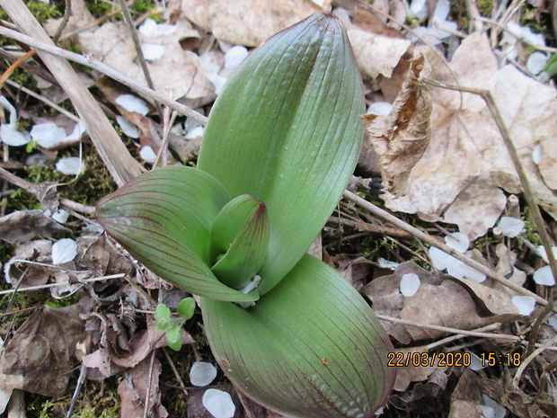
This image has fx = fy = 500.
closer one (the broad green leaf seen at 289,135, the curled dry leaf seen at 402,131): The broad green leaf
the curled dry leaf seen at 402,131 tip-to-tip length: 59 millimeters
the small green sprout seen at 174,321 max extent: 18 millimeters
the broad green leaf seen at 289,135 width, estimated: 54 millimeters
